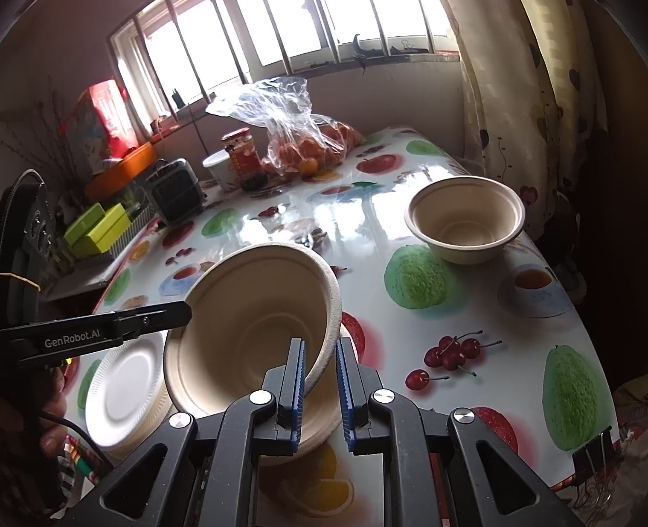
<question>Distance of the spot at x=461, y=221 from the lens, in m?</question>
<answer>approximately 0.285 m</answer>
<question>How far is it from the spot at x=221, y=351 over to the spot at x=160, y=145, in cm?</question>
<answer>approximately 89.5 cm</answer>
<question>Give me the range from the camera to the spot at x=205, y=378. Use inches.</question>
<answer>approximately 6.2 in</answer>
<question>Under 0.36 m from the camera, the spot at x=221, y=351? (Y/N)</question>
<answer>Y</answer>
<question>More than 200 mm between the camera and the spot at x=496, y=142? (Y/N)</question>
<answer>Y</answer>
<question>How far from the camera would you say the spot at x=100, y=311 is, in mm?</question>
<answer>approximately 381 mm</answer>
